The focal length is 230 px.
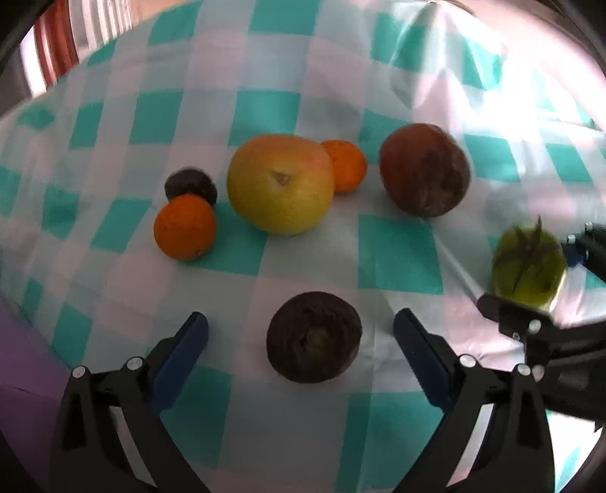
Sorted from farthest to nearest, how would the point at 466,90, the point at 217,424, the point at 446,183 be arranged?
the point at 466,90 → the point at 446,183 → the point at 217,424

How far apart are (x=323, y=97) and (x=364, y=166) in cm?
7.2

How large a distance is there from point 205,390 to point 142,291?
7.4cm

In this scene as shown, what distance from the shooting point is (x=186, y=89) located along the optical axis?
0.145 meters

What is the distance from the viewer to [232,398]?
0.298 feet

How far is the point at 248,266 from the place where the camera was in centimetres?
13.1

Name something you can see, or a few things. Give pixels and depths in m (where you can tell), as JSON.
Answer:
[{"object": "big yellow pear", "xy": [280, 184], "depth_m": 0.099}, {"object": "dark wrinkled fruit", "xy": [314, 337]}, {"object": "orange", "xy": [185, 227], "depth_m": 0.110}, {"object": "large brown fruit", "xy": [424, 168], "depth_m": 0.113}, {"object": "small dark fruit", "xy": [190, 186], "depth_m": 0.125}]

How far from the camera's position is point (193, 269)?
0.129 m

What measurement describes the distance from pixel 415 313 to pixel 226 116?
0.640 feet

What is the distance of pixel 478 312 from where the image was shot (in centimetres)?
11.2

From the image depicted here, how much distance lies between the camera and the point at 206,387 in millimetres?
93

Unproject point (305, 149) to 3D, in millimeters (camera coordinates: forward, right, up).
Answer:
(105, 1, 48)

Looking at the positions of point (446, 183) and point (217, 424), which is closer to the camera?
point (217, 424)

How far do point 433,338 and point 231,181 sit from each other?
11.5 cm

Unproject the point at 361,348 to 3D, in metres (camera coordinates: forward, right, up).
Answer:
(0.105, 0.029, -0.048)

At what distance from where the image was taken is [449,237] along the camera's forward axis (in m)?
0.143

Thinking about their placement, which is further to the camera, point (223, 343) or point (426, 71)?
point (426, 71)

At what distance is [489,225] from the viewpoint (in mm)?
146
